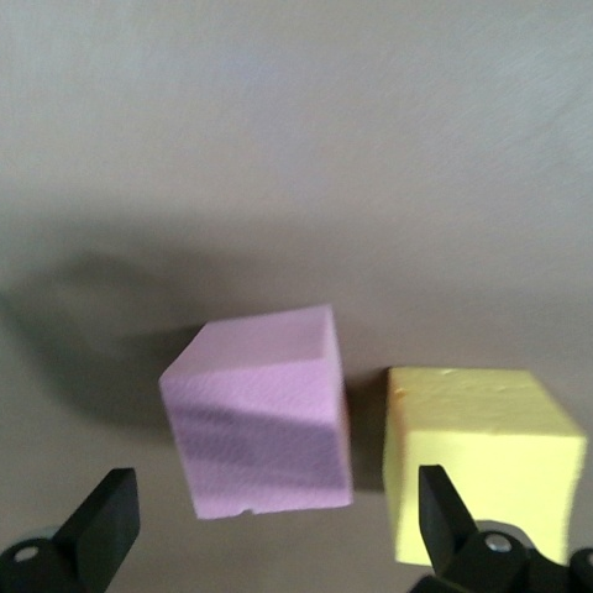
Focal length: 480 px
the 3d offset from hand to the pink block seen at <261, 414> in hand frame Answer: 1 centimetre left, 2 centimetres up, 0 centimetres back
